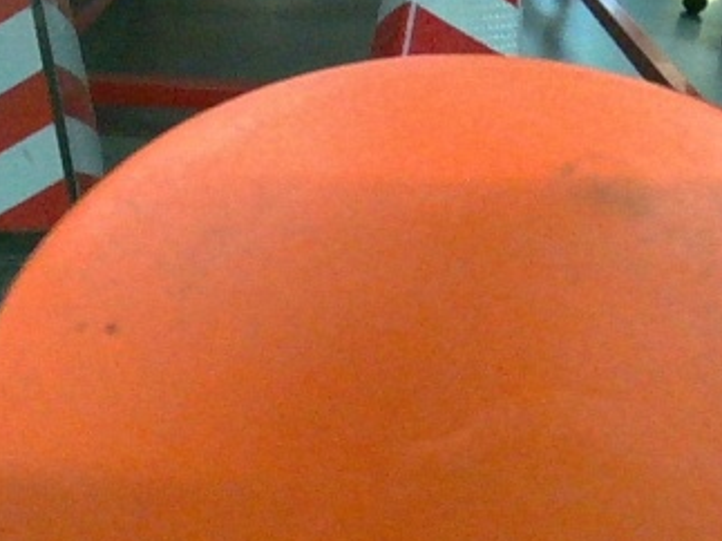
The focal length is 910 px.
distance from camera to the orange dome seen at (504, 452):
72 millimetres
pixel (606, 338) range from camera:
79 millimetres
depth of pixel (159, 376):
79 millimetres
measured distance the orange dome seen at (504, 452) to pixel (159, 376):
30 millimetres
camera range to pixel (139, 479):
74 millimetres
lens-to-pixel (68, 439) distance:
77 millimetres
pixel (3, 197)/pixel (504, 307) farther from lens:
Pixel (3, 197)
